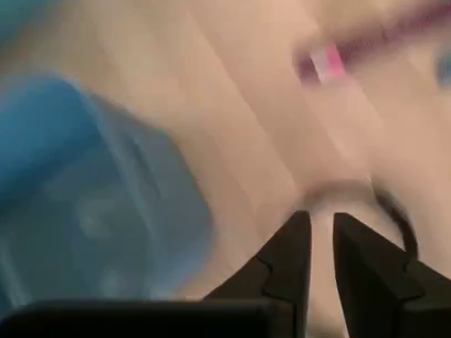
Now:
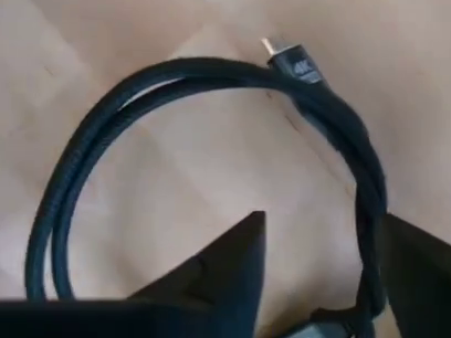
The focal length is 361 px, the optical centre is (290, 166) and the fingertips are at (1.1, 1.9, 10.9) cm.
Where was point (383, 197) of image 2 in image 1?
[415, 251]
